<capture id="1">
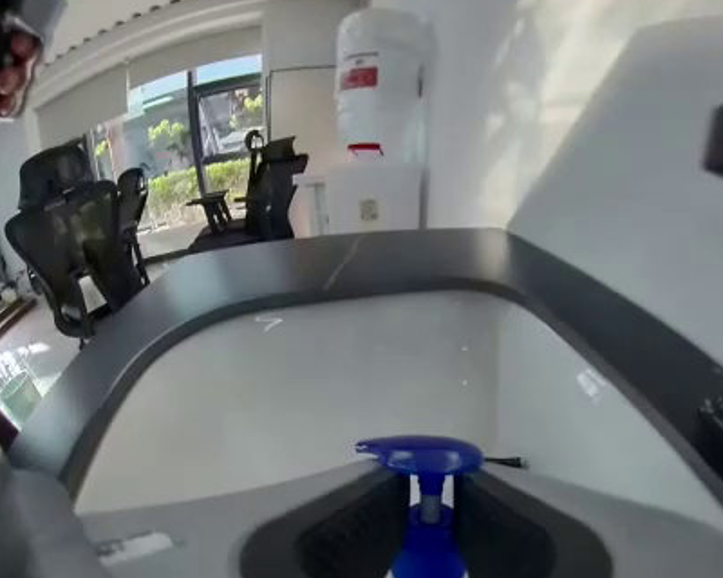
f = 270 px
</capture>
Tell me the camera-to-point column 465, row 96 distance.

492 mm

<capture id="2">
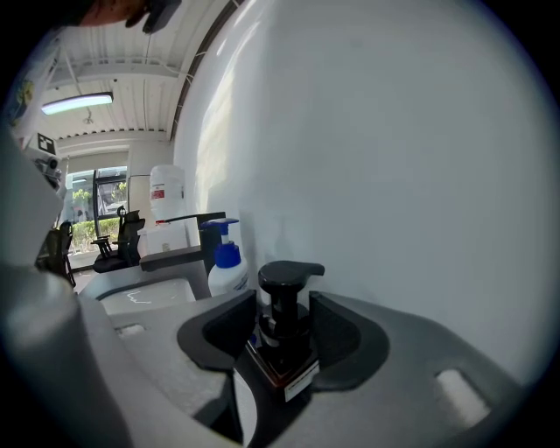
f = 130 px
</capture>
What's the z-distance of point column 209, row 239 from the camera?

199 mm

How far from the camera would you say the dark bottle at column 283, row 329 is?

95 mm

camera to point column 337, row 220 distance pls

117 mm

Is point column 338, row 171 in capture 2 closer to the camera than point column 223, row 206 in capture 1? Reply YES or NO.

YES

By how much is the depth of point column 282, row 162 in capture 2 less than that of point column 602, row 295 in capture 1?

31 mm

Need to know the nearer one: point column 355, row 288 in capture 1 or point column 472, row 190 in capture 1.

point column 355, row 288 in capture 1

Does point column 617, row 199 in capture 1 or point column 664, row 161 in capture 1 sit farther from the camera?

point column 617, row 199 in capture 1

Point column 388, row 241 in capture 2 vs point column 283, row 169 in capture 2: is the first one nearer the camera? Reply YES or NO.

YES

